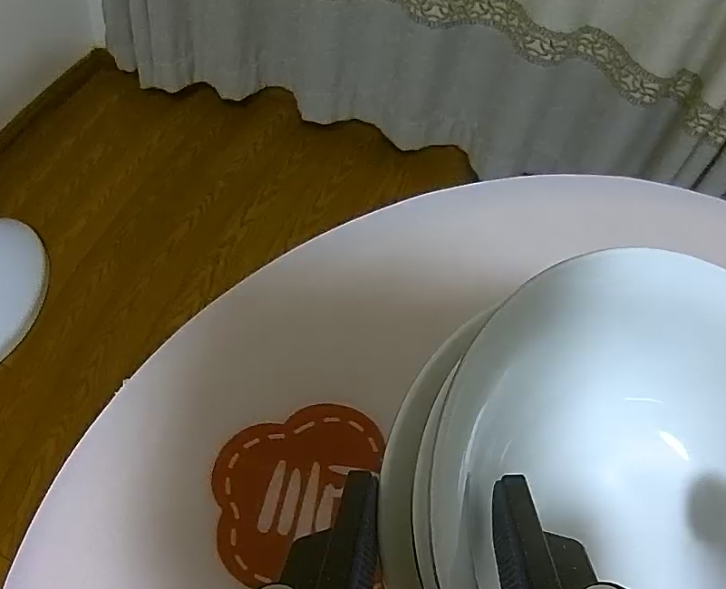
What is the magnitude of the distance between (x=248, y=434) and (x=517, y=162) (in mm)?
1173

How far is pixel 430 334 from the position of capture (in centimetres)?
25.3

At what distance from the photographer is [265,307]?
0.835 feet

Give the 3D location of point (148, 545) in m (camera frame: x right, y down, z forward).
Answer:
(-0.081, 0.088, 0.189)

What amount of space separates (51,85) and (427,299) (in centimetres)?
157.8

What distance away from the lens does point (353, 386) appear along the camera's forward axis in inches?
9.28

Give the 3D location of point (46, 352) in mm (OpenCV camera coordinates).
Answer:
(-647, 100, 1060)

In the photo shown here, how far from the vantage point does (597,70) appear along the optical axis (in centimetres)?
100.5

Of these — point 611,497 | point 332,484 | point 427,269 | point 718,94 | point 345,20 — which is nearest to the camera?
point 611,497

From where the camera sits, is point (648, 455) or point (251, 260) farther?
point (251, 260)

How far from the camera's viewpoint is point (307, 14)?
116.6cm

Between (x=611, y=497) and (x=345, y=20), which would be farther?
(x=345, y=20)

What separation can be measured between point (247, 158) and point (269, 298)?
3.943ft

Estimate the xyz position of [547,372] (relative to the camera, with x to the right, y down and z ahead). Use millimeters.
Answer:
(49, 20, 148)

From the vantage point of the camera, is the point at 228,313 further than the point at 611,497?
Yes

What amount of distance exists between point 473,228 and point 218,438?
0.162 metres

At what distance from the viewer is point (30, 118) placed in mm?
1371

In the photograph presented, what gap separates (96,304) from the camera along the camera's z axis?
3.693 feet

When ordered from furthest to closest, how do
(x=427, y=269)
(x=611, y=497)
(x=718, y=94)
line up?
(x=718, y=94), (x=427, y=269), (x=611, y=497)

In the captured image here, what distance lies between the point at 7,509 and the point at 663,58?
145.4cm

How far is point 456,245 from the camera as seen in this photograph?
0.285 meters

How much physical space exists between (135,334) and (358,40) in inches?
29.96

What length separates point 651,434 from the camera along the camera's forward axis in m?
0.157
